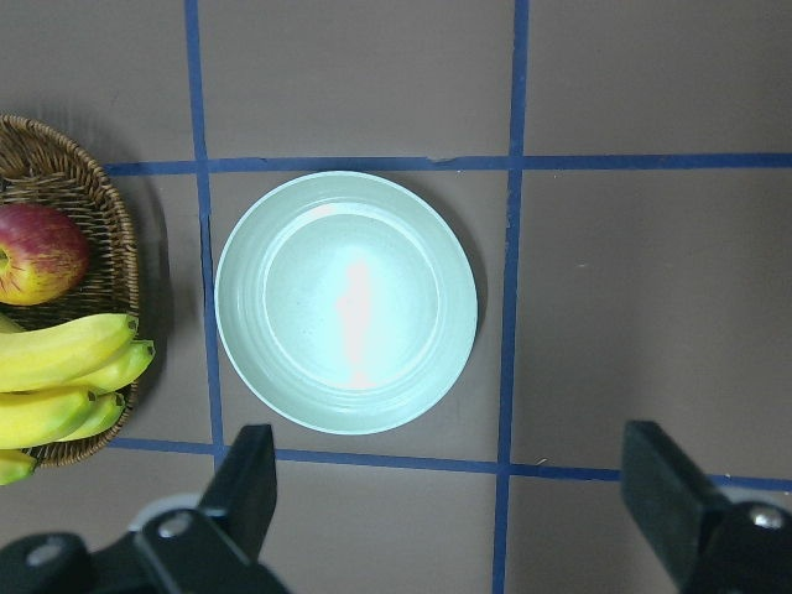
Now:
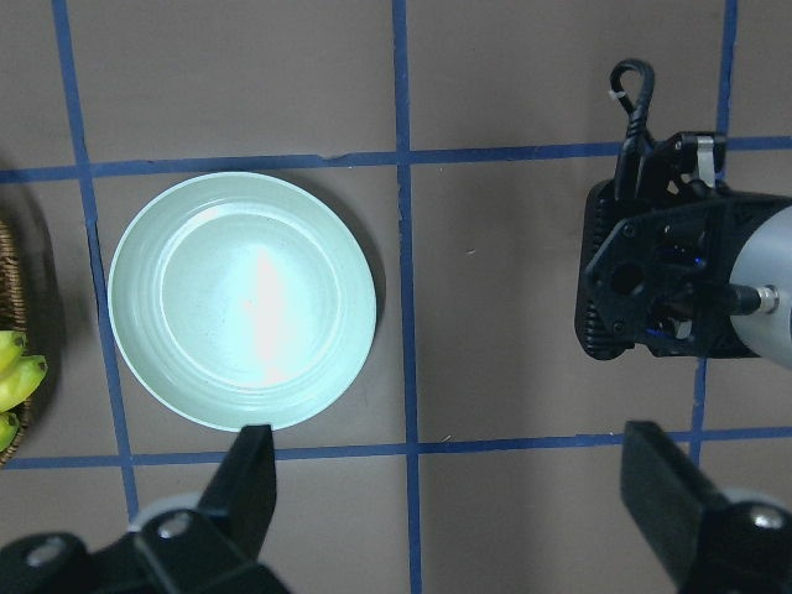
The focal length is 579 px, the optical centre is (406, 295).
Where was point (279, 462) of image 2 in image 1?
[365, 467]
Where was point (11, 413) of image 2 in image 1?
[119, 394]
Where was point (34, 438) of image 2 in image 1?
[137, 420]
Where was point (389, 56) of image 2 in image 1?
[508, 57]
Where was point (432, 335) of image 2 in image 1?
[533, 351]
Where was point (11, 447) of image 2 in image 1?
[116, 426]
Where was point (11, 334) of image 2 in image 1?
[125, 318]
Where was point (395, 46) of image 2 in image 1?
[515, 47]
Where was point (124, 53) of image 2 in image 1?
[247, 53]
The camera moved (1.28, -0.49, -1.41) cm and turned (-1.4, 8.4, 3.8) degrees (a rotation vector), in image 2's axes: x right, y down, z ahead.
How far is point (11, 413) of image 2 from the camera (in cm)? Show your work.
Match in image 1: (119, 394)
Lens distortion: small
Without the rotation = (119, 394) rotated by (1.4, -8.4, -3.8) degrees = (13, 411)
Disparity in x = 13 - 11 = 2 px, too small to triangulate
Estimated depth: about 42.2 cm
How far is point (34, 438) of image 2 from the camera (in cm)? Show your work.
Match in image 1: (137, 420)
Lens distortion: small
Without the rotation = (137, 420) rotated by (1.4, -8.4, -3.8) degrees = (37, 437)
Disparity in x = 37 - 34 = 3 px, too small to triangulate
Estimated depth: about 48.2 cm
